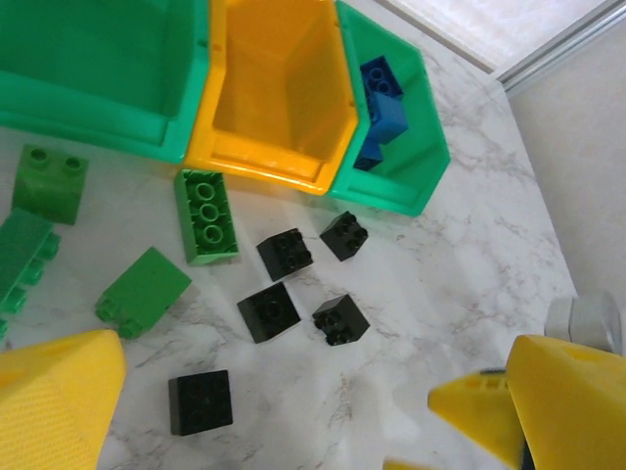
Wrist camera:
> Would shifting the gripper to the right, as the camera sees it, shrink its sideways misalignment with the long green brick seen at (209,240)?
A: yes
B: no
B
> Is the long green brick seen at (209,240) in the direction the gripper goes when it moves right in the camera image?
A: yes
B: no
B
